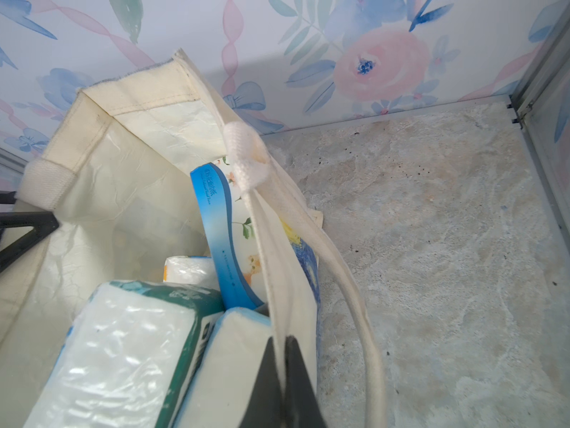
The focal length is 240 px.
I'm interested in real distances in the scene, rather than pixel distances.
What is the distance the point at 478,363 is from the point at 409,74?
0.400 metres

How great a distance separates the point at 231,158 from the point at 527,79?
52.8 cm

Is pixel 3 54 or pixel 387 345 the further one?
pixel 3 54

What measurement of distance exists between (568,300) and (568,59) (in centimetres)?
30.1

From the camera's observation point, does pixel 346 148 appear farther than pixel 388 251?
Yes

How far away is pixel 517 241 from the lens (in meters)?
0.315

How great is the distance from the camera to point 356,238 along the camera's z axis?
0.378 metres

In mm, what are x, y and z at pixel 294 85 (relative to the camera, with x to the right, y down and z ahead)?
(17, -212, 426)

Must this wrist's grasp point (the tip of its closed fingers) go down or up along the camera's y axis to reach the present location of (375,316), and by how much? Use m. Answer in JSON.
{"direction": "down", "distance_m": 0.083}

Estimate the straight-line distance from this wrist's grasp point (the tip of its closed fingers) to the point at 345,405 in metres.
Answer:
0.286

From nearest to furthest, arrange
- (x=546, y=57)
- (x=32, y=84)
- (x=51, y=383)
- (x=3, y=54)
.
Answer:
(x=51, y=383)
(x=546, y=57)
(x=3, y=54)
(x=32, y=84)

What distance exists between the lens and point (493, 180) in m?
0.351

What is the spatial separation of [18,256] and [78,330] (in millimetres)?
156

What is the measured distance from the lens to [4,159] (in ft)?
2.214

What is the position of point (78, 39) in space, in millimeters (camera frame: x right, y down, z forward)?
(-329, -260, 385)

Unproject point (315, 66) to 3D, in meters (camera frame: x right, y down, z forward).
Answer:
(0.050, -0.226, 0.393)

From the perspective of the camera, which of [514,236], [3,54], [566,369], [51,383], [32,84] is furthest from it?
[32,84]

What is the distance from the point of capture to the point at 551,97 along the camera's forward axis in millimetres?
355

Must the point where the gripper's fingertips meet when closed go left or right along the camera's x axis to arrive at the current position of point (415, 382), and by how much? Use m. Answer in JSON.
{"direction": "right", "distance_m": 0.160}

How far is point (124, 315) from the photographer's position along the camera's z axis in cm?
11.4

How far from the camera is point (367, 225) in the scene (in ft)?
1.249

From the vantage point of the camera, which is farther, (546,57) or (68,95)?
(68,95)

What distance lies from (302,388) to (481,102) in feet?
1.701

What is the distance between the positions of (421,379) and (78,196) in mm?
419

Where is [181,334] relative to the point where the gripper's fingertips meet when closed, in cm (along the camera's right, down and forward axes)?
(-5.0, 0.2, 1.9)

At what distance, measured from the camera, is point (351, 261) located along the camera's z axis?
14.49 inches

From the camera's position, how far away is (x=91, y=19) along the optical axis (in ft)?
1.178
